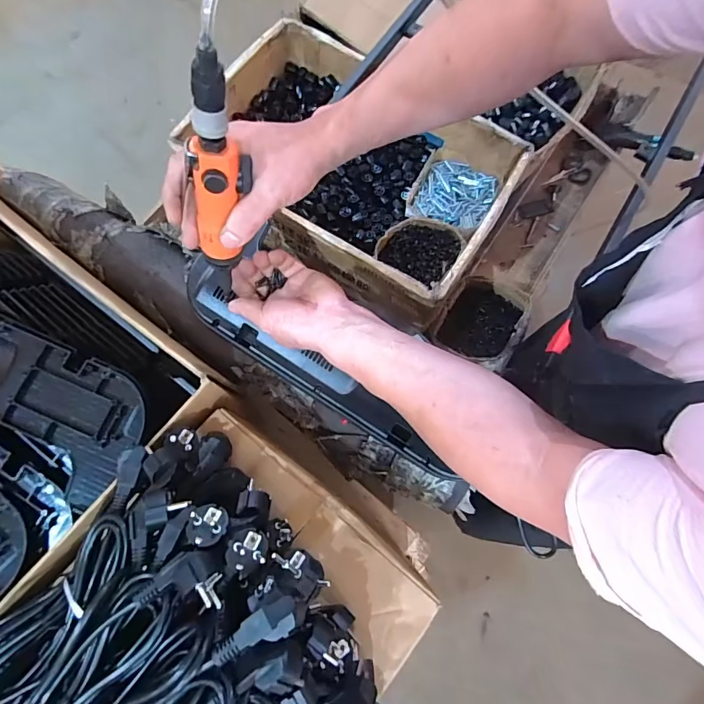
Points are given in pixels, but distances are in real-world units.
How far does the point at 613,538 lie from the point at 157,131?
208.4 centimetres

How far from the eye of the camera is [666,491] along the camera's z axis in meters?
0.259

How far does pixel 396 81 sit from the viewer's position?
385mm

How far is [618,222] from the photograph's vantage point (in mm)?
671

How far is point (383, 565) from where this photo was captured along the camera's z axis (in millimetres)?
490

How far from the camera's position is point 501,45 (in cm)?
38.0

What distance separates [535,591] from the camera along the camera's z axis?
4.406ft

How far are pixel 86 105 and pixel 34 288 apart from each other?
149.3 cm

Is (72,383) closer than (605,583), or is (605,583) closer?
(605,583)

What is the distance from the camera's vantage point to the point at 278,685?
337 millimetres

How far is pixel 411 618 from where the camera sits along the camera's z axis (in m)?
0.478

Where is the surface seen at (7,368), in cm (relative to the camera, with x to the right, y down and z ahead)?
(-45.1, 2.2, 57.3)

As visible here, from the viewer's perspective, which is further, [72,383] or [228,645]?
[72,383]

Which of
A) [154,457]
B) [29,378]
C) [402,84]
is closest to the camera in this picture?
[402,84]

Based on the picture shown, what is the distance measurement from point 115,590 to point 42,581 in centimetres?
15.0

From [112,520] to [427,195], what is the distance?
0.726 m

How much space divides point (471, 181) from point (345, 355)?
55.7 cm

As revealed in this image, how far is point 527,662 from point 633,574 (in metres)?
1.376

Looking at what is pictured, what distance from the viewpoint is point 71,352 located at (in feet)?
1.891

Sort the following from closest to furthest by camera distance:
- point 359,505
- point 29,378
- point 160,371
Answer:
point 29,378, point 160,371, point 359,505

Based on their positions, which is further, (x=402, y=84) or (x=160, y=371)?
(x=160, y=371)

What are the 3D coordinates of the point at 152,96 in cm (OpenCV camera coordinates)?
(-81.8, -104.6, 179.3)

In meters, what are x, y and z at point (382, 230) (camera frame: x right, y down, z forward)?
(0.057, -0.226, 0.818)
